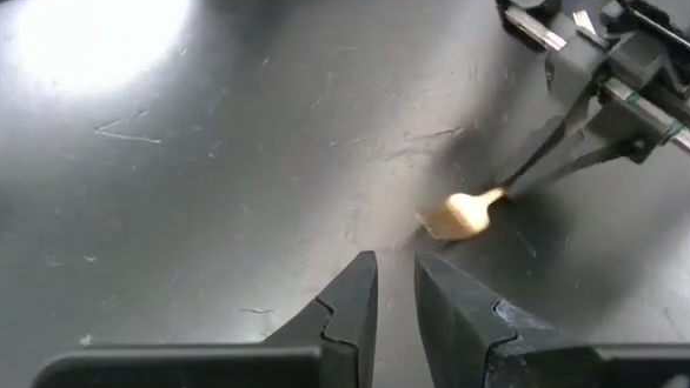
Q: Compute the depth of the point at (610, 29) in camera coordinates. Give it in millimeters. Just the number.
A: 192
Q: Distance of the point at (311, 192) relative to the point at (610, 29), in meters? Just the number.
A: 0.179
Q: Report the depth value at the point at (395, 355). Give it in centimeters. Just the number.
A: 16.3
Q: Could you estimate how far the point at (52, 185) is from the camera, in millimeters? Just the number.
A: 203
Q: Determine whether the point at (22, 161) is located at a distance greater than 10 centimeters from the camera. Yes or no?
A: Yes
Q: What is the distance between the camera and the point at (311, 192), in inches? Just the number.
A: 8.5
